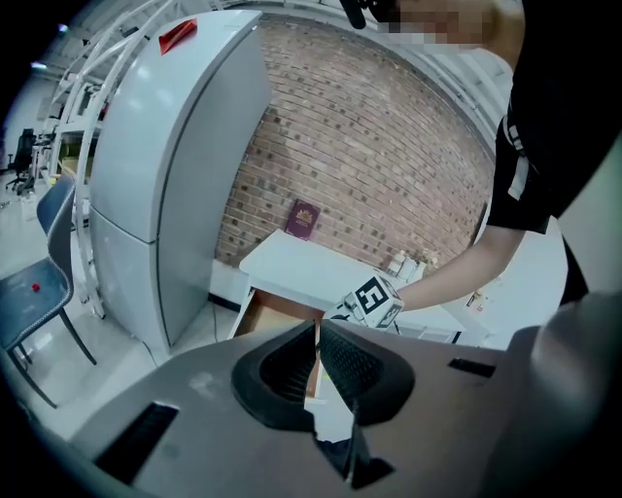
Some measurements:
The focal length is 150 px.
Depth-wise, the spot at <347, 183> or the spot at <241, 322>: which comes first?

The spot at <241, 322>.

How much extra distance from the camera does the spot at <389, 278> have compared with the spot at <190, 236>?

0.383 m.

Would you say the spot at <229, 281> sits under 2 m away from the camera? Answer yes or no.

Yes.

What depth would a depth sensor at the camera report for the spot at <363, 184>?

0.880 m.

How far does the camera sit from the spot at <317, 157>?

0.810 m.

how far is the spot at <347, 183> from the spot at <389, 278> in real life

0.687 m.

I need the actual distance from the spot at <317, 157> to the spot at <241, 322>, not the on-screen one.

0.923 m.

